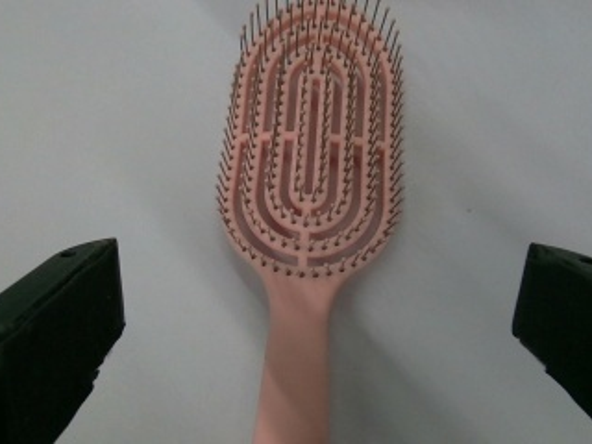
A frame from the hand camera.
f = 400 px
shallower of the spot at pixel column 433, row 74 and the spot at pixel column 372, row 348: spot at pixel column 372, row 348
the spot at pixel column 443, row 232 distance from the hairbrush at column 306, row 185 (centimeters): 5.9
